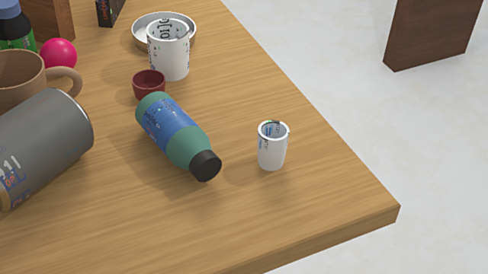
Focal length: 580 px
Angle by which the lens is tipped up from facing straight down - 48°
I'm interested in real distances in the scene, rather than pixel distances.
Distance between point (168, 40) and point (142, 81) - 6 cm
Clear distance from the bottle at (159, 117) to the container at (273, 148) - 4 cm
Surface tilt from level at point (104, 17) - 90°
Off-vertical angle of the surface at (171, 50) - 1°
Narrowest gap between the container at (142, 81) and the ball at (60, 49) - 8 cm
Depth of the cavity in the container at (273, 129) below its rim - 4 cm
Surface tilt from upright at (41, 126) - 57°
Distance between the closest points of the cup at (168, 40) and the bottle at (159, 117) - 7 cm
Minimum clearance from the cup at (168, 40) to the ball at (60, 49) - 8 cm
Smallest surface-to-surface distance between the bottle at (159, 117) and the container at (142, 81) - 3 cm
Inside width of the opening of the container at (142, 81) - 4 cm
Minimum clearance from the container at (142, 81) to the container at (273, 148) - 14 cm
